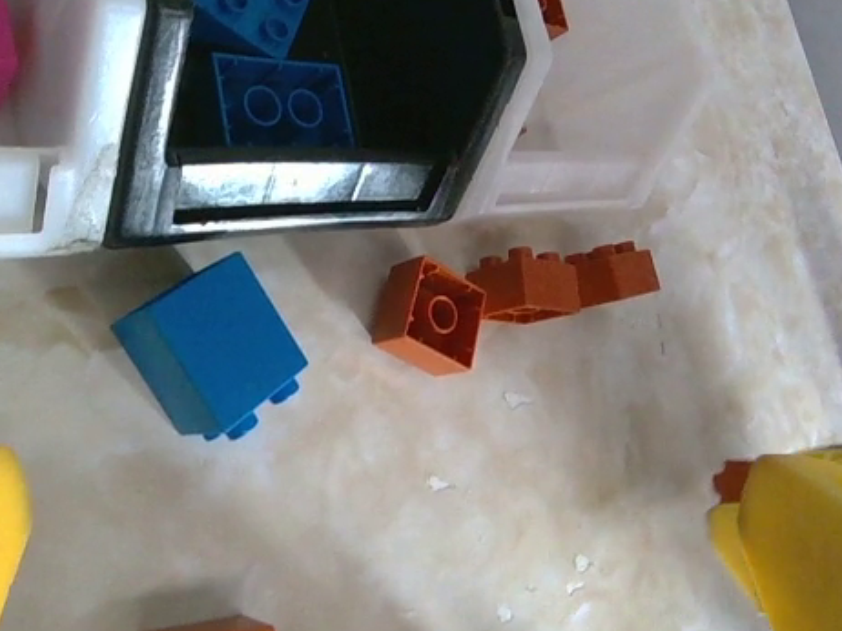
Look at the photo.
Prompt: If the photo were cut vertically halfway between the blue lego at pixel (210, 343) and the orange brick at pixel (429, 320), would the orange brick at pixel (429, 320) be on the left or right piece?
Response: Right

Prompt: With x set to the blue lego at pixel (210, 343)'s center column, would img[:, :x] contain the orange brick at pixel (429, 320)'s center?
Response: No

